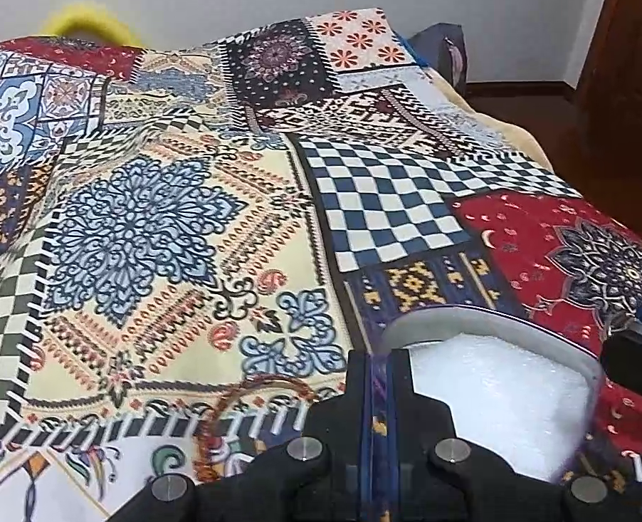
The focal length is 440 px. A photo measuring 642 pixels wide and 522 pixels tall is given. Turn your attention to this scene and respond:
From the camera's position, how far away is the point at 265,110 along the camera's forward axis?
0.53m

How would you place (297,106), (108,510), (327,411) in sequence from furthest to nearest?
(297,106)
(108,510)
(327,411)

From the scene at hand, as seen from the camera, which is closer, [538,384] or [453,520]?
[453,520]

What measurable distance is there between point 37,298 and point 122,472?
4.53 inches

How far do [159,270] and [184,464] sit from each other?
105 millimetres

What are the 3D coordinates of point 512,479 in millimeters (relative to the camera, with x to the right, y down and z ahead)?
(33, 40, 66)

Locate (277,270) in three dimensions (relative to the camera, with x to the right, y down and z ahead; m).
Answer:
(-0.024, 0.005, 0.238)

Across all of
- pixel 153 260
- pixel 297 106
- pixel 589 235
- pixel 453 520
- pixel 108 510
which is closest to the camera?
pixel 453 520

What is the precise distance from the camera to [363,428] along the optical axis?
8.6 cm

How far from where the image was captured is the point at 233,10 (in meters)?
1.15

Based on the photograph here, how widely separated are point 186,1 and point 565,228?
1.24 m

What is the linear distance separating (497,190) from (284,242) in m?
0.16

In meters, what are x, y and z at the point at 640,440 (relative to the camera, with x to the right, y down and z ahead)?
(0.146, 0.086, 0.152)

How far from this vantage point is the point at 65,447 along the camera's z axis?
0.15 m

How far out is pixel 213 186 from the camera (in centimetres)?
26.7

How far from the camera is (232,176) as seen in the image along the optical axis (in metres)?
0.28

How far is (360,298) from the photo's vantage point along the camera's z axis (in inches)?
9.13

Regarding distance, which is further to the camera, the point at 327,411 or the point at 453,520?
the point at 327,411

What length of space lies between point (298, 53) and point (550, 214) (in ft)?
1.49

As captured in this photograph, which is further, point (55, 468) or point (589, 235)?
point (589, 235)

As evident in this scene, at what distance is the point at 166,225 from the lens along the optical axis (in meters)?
0.24

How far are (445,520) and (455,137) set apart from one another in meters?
0.43

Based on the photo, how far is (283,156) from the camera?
301 millimetres
